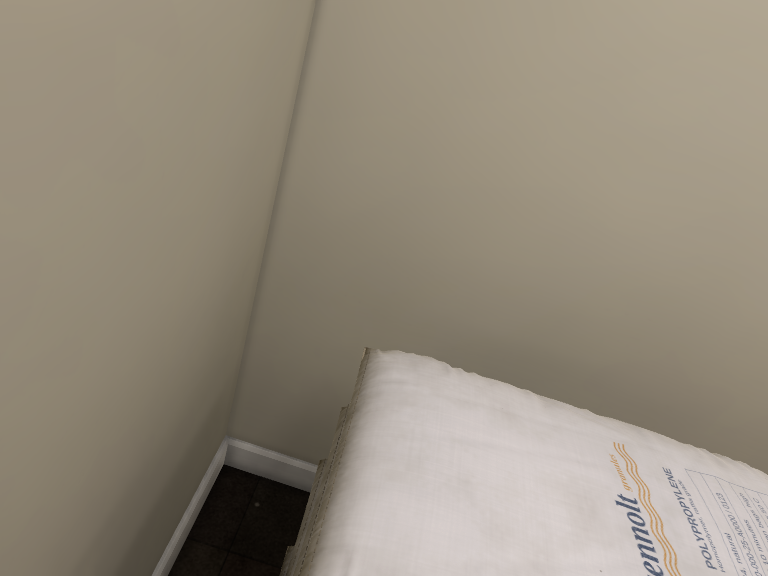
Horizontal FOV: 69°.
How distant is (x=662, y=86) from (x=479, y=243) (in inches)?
16.03

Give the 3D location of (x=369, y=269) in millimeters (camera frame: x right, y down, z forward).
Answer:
(-30, -39, 1172)

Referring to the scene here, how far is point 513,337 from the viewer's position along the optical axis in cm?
120.6

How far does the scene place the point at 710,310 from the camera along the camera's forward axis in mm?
1105

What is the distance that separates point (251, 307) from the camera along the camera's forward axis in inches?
49.64

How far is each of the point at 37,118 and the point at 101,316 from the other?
23.2 cm

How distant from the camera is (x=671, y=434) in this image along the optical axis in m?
1.278

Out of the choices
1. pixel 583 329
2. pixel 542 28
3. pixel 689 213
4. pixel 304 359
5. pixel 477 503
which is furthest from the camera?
pixel 304 359

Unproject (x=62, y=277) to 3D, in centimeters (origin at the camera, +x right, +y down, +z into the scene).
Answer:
(-25.7, -0.8, 44.6)

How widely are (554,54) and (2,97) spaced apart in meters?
0.819

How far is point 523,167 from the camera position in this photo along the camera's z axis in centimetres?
101.4

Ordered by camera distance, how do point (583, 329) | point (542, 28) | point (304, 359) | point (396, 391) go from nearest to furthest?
1. point (396, 391)
2. point (542, 28)
3. point (583, 329)
4. point (304, 359)

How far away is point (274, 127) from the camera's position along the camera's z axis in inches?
36.76

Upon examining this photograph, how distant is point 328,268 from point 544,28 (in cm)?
60.5

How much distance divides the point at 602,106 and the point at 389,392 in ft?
1.955

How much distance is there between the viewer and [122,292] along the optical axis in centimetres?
56.5

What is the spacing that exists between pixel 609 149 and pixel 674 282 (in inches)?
12.11

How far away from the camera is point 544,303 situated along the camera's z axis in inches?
45.35

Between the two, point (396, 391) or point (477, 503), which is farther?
point (396, 391)

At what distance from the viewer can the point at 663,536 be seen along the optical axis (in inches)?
28.52

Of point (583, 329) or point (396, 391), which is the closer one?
point (396, 391)

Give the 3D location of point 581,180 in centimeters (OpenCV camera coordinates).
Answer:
(35.7, -19.5, 101.1)

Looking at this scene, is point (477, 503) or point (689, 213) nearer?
point (477, 503)
